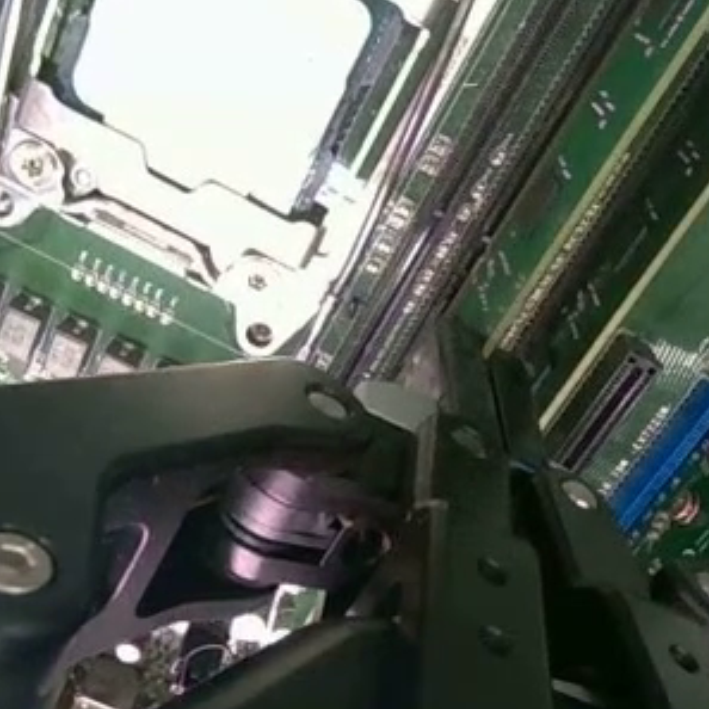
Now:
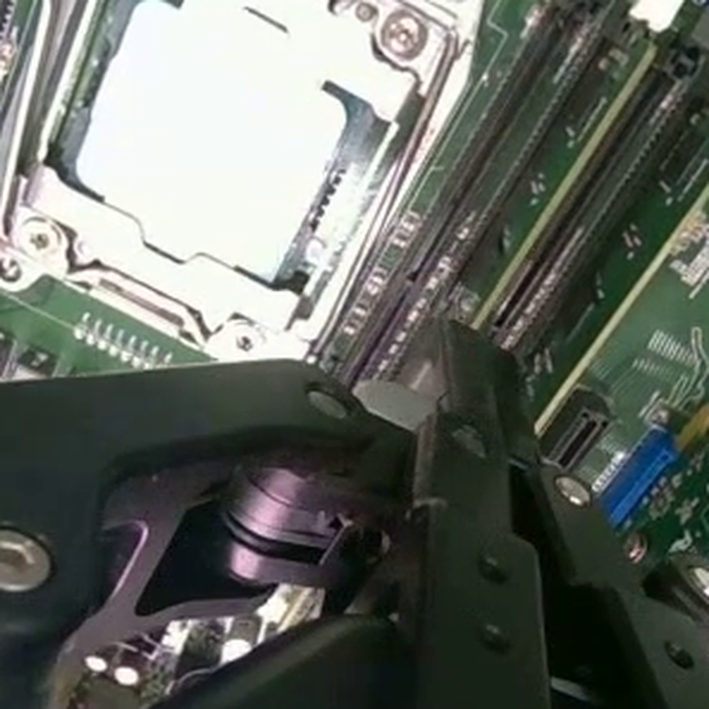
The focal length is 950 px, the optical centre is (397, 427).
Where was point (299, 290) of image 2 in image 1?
[317, 222]
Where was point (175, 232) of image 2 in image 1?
[181, 156]
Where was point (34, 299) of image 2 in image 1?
[28, 236]
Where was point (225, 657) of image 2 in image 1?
[234, 635]
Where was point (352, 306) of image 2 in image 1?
[374, 242]
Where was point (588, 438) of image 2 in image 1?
[633, 387]
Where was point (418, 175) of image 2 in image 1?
[450, 92]
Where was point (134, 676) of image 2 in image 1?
[137, 654]
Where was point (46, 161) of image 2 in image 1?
[39, 76]
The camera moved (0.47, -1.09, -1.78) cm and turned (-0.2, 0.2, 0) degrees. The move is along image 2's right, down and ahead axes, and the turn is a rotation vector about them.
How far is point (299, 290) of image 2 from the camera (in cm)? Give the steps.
Same point in image 1: (317, 222)
Lens distortion: small
Without the rotation = (317, 222) rotated by (0.2, -0.2, 0) degrees = (314, 218)
Parallax in y = 218 − 290 = -72 px
Pixels from centre = 218 − 427 = -209 px
Depth = (focal length × move down − pixels from centre × move ahead) / parallax = (950 × (-1.09) − (-209) × (-1.78)) / (-72) = (-1035.5 − 372.02) / (-72) = -1407.52 / (-72) = 19.5 cm
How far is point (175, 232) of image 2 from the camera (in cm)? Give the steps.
Same point in image 1: (181, 156)
Lens distortion: small
Without the rotation = (181, 156) rotated by (0.2, -0.2, 0) degrees = (177, 152)
Parallax in y = 152 − 232 = -80 px
Pixels from centre = 152 − 427 = -275 px
Depth = (focal length × move down − pixels from centre × move ahead) / parallax = (950 × (-1.09) − (-275) × (-1.78)) / (-80) = (-1035.5 − 489.5) / (-80) = -1525 / (-80) = 19.1 cm
